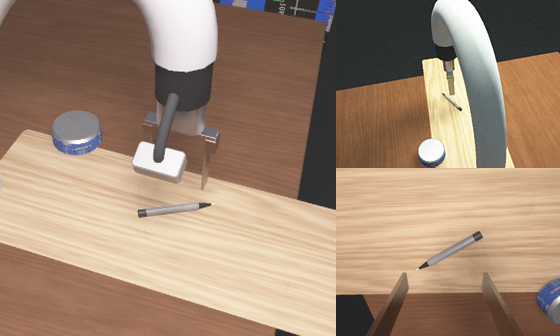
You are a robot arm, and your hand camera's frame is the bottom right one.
For the marker seen at (452, 250) versus point (543, 335), the deeper object is point (543, 335).
Point (551, 175) is at a depth of 14.2 centimetres.
The additional distance from the camera to point (348, 238), beyond point (358, 185), is 3.0 centimetres.
From the lens, point (524, 231) is about 17.1 centimetres away.
The direct distance between point (526, 211) and the marker seen at (452, 250) works out to 11.8 centimetres.
The depth of point (432, 172) is 13.9 centimetres.
